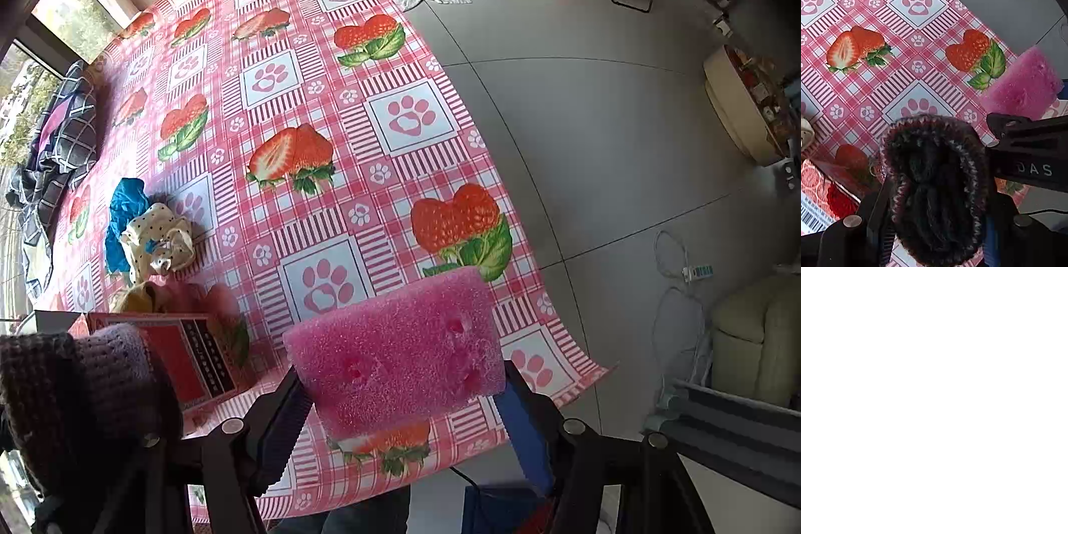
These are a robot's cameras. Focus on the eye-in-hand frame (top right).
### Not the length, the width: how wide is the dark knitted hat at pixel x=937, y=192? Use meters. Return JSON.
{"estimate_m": 0.036}

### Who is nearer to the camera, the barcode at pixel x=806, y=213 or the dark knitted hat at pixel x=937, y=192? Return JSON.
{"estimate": "dark knitted hat"}

